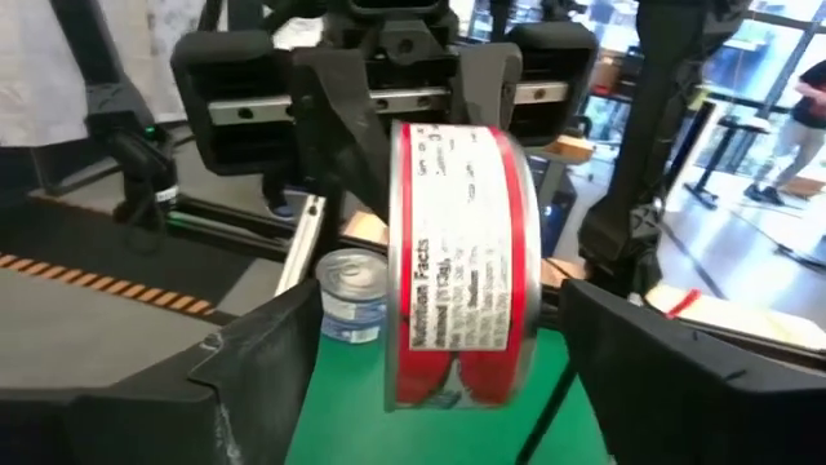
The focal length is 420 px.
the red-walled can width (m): 0.036
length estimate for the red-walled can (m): 0.076
